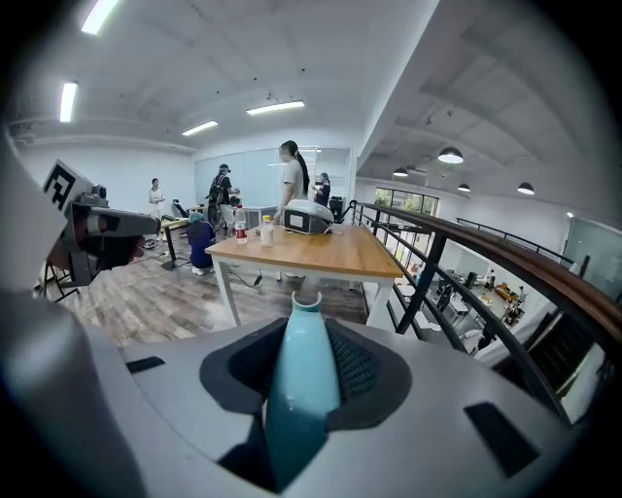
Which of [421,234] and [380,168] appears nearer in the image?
[380,168]

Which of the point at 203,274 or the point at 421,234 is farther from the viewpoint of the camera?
the point at 421,234

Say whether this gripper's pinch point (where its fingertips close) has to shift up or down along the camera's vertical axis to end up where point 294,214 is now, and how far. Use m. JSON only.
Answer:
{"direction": "up", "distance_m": 0.297}

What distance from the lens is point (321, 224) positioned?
1.050 meters

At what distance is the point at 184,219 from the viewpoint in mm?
1873

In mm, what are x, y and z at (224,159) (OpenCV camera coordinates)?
(-2653, -2784, 3839)

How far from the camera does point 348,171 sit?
3.470 meters

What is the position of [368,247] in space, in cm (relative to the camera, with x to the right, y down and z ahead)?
(36.0, 0.0, 85.3)

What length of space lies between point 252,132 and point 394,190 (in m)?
5.900

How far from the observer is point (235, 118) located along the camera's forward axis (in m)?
3.272

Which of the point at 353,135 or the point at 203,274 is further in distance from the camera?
the point at 353,135

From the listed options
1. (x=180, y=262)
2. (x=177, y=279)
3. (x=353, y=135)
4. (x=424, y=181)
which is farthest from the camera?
(x=424, y=181)

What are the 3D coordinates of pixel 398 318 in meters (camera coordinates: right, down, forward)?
(0.745, 0.591, 1.043)

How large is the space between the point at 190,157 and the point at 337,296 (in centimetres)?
635.5

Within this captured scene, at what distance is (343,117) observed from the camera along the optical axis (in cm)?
289.8

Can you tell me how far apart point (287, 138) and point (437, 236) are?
417.5cm

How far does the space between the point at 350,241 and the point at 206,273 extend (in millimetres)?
1985

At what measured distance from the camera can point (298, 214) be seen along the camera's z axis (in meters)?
1.045

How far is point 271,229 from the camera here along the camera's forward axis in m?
0.780

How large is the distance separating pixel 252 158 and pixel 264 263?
429.0 centimetres

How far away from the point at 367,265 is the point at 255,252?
1.802ft

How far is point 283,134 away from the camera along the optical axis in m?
3.354

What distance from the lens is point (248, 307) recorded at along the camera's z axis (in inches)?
52.26

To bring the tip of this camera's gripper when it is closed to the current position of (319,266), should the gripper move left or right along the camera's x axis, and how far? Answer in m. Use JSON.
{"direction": "right", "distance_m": 0.049}

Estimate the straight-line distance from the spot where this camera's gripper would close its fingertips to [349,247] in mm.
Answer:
765

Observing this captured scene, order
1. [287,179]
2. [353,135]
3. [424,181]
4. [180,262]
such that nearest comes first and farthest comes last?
[287,179] < [180,262] < [353,135] < [424,181]

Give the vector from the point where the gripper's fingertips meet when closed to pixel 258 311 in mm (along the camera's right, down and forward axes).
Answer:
(-482, 559, 1186)
